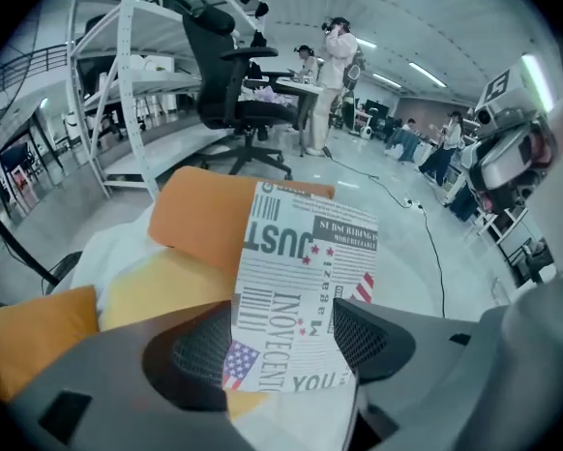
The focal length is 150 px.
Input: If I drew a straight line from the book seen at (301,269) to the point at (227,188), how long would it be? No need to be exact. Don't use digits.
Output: nineteen centimetres
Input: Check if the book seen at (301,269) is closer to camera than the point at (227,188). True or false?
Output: true
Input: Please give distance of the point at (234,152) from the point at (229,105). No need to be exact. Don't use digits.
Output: forty-three centimetres
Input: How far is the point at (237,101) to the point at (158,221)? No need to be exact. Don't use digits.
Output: sixty-four centimetres
